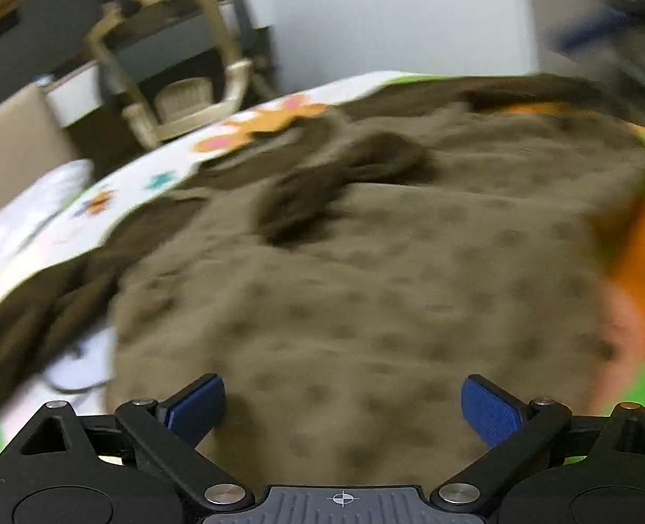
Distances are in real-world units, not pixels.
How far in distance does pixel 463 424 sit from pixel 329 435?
0.052 meters

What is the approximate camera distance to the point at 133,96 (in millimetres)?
1172

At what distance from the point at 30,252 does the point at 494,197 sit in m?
0.552

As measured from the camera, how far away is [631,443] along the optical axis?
0.068 meters

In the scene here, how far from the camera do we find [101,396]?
8.23 inches

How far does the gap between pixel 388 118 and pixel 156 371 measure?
0.283m

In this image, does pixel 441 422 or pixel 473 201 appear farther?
pixel 473 201

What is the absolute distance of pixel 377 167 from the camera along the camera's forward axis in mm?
269

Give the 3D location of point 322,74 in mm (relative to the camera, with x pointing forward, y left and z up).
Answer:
(1351, 5, 691)

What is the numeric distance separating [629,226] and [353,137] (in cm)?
22.5

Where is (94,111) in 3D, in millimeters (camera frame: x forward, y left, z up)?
(1248, 863, 575)

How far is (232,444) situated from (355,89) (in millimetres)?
486

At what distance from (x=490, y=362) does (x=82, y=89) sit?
1493 millimetres

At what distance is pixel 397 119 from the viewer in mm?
340

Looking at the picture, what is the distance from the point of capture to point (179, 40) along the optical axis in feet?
3.976

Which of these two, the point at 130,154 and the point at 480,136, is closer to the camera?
the point at 480,136

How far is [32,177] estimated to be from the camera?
1.074 m

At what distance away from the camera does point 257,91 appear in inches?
46.75

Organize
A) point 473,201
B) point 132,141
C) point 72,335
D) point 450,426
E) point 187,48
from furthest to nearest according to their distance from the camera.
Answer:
point 132,141
point 187,48
point 72,335
point 473,201
point 450,426

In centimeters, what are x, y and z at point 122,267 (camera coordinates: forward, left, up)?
(27.5, 15.2, -0.2)

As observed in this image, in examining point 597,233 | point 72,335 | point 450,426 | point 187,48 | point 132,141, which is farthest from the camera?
point 132,141

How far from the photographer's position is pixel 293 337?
0.184 metres
